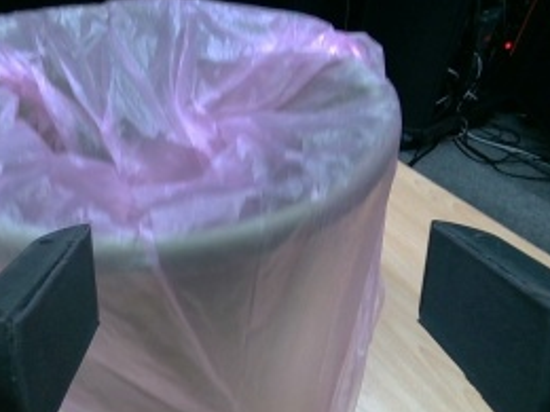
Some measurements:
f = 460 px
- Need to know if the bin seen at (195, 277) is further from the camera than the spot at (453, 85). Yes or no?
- no
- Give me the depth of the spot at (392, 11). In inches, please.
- I'd say 59.8 inches.
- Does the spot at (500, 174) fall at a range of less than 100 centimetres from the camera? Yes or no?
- no
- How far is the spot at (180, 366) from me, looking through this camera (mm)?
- 150 millimetres, roughly.
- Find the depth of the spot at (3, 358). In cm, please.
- Somewhere near 5.8 centimetres.
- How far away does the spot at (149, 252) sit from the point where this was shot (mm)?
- Somewhere near 120 millimetres.
